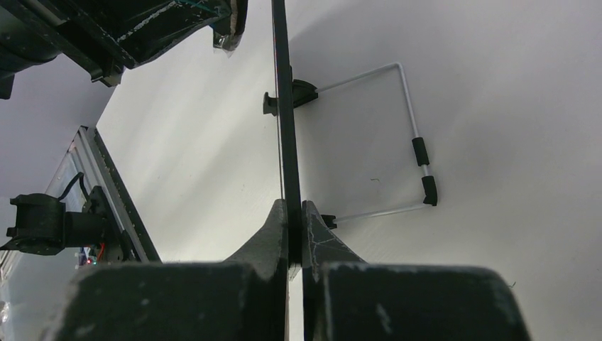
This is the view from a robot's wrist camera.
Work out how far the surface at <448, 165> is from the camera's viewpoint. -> 26.9 cm
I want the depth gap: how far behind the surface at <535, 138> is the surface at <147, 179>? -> 29.6 cm
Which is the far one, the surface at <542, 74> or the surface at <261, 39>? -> The surface at <261, 39>
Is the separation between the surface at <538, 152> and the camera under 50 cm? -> Yep
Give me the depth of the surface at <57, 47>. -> 19.0 cm
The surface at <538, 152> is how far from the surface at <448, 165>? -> 6.4 cm
